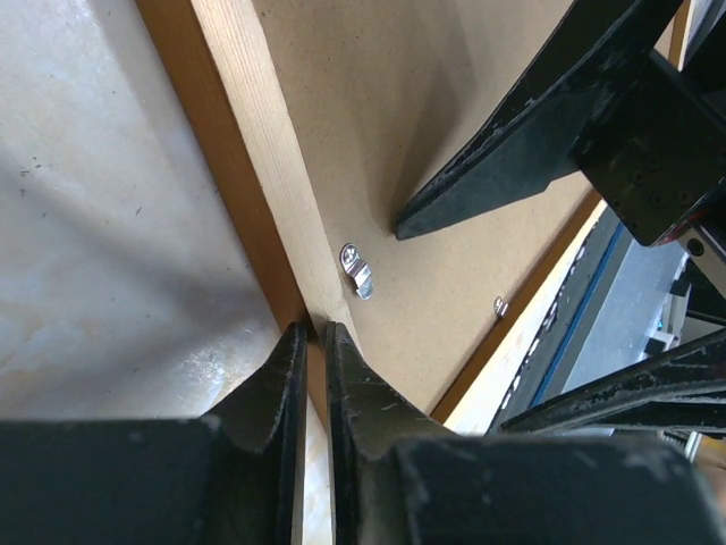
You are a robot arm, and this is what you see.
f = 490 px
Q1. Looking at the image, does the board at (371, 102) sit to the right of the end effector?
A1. yes

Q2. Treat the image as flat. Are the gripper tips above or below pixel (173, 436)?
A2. above

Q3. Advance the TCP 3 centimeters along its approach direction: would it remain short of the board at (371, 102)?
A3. yes

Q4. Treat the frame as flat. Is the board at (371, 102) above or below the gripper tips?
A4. above

